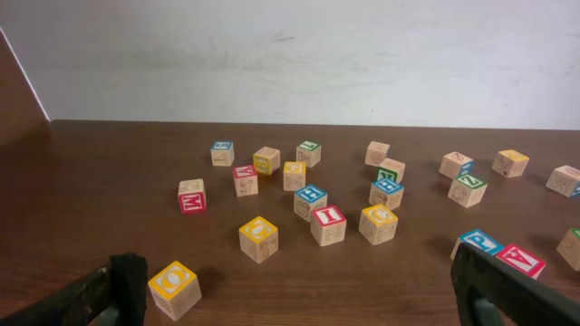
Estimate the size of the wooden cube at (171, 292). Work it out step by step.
Real span ≈ 4.0 cm
Edges: (157, 306), (192, 273)
Span in the image = √((192 - 157)² + (306 - 273)²) = 48 px
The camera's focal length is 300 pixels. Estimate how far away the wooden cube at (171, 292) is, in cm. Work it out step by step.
Distance from the camera = focal length × real span / span in the image = 300 × 4.0 / 48 = 25.0 cm
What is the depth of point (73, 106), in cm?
64.2
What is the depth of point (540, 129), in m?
0.62
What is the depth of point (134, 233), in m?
0.35
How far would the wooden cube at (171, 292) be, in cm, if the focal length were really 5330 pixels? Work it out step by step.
Distance from the camera = focal length × real span / span in the image = 5330 × 4.0 / 48 = 444.2 cm
